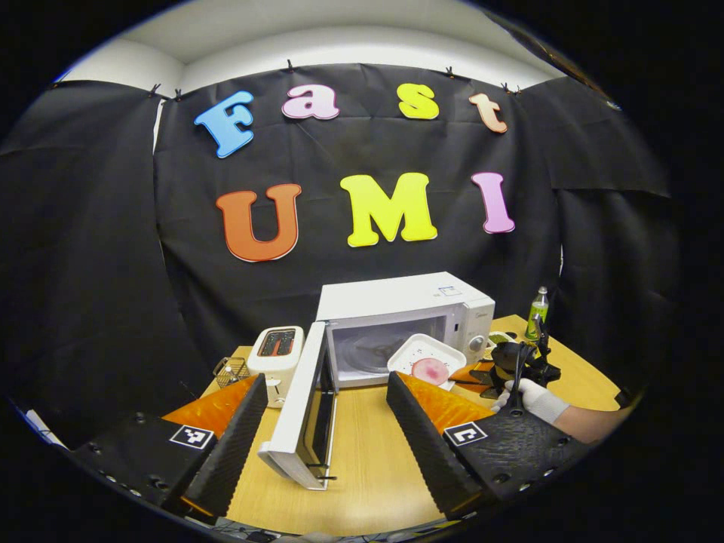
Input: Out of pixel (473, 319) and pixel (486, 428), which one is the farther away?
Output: pixel (473, 319)
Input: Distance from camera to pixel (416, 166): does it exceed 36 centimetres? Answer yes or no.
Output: yes
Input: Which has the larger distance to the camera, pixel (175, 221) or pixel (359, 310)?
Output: pixel (175, 221)
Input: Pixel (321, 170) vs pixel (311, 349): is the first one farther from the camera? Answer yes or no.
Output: yes
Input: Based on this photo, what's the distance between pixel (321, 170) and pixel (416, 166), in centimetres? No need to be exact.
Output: 38 centimetres
